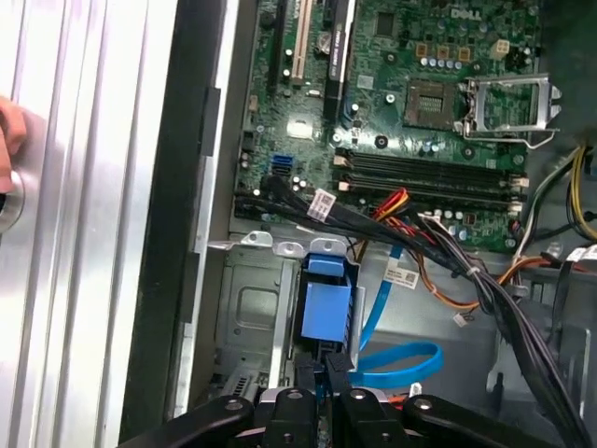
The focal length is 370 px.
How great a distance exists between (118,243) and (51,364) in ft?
0.42

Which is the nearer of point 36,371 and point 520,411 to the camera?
point 520,411

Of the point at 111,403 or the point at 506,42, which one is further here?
the point at 111,403

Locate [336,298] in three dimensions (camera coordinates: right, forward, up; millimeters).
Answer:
(19, 178, -34)

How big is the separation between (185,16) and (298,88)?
16.9 cm

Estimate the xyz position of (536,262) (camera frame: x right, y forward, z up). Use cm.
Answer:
(18.7, 28.5, -2.7)

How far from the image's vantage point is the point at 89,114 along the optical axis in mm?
347

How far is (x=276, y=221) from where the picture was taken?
0.32 meters

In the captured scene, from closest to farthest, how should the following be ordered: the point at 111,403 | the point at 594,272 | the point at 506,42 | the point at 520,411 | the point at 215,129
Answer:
the point at 215,129
the point at 594,272
the point at 520,411
the point at 506,42
the point at 111,403

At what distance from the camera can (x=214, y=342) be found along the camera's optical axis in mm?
324

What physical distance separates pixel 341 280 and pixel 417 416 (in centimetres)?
8.4

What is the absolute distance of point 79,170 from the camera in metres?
0.35

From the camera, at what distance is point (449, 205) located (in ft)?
1.01

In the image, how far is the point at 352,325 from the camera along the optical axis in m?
0.19

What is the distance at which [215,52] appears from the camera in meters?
0.17

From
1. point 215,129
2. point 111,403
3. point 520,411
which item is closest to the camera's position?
point 215,129

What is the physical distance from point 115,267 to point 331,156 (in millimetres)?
224

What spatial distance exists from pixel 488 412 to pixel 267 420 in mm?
302

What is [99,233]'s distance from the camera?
1.132 ft

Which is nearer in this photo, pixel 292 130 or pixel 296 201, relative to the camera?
pixel 296 201

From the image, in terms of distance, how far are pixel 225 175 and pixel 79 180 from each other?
169mm

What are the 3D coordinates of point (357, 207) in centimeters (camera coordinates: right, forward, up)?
(5.2, 31.7, 1.7)

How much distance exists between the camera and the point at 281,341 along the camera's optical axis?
18.0 centimetres
